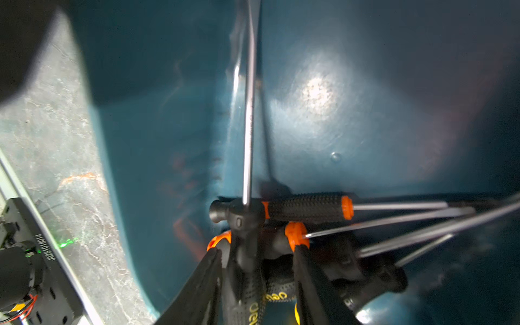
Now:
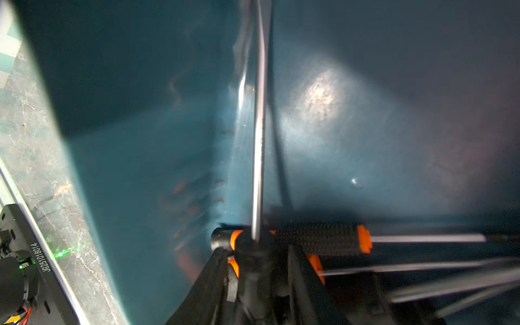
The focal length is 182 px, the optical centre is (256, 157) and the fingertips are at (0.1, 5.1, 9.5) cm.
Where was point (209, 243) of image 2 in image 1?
[208, 216]
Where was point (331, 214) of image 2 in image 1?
[317, 187]
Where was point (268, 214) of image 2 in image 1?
[259, 189]
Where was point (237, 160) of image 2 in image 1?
[232, 139]
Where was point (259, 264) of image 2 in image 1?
[248, 223]
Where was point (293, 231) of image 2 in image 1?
[281, 202]
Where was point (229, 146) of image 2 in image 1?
[226, 126]
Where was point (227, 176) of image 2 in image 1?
[224, 155]
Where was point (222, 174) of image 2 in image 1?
[219, 153]
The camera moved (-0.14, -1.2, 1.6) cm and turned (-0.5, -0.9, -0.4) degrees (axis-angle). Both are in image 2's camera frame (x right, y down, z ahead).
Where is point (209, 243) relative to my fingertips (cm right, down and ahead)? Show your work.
In image 1: (208, 216)
Lens distortion: small
Without the rotation = (208, 216) rotated by (0.5, 0.9, 0.4) degrees = (211, 214)
Shift in y = 214 - 243 = -29 px
Pixels from centre = 214 - 157 = 57 px
Depth = (focal length * move down - pixels from centre * move ahead) / shift = (182 * (-1.2) - 57 * 1.6) / (-29) = (-218.4 - 91.2) / (-29) = -309.6 / (-29) = 10.7 cm
Right of the camera ≈ -2.7 cm
Down from the camera ≈ 4.7 cm
Offset = (right, down, depth) - fingertips = (-2.7, 4.7, 10.7) - (0.1, 5.1, 9.5) = (-2.8, -0.4, 1.2) cm
Would the fingertips close on that exact spot? maybe
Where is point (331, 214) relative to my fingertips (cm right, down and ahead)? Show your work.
In image 1: (317, 187)
Lens distortion: small
Without the rotation = (317, 187) rotated by (0.5, 0.9, 0.4) degrees = (320, 186)
Shift in y = 186 - 214 = -28 px
Pixels from centre = 186 - 157 = 29 px
Depth = (focal length * move down - pixels from centre * move ahead) / shift = (182 * (-1.2) - 29 * 1.6) / (-28) = (-218.4 - 46.4) / (-28) = -264.8 / (-28) = 9.5 cm
Right of the camera ≈ 3.9 cm
Down from the camera ≈ 2.7 cm
Offset = (right, down, depth) - fingertips = (3.9, 2.7, 9.5) - (0.1, 5.1, 9.5) = (3.8, -2.4, 0.0) cm
Would the fingertips close on that exact spot? no
